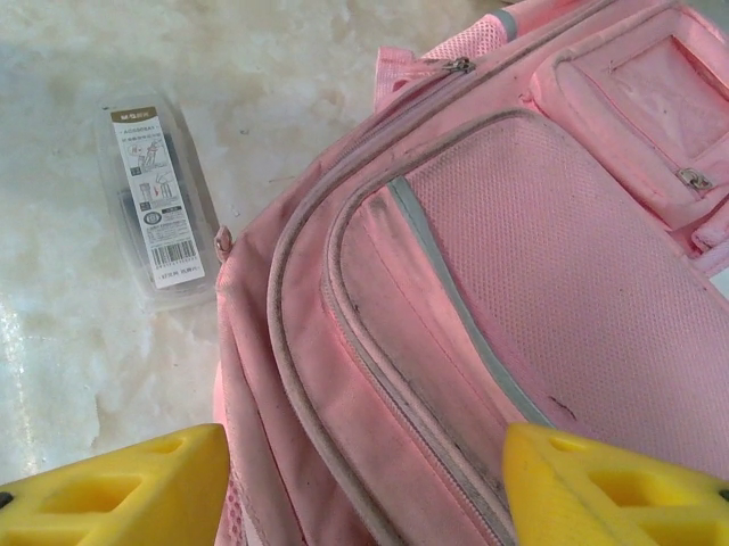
the bag near (484, 264) depth value - 18.4 cm
width across the printed label near (175, 264) - 2.4 cm
depth at the printed label near (175, 264) - 23.1 cm
distance from the bag near (484, 264) to the printed label near (175, 264) - 15.4 cm
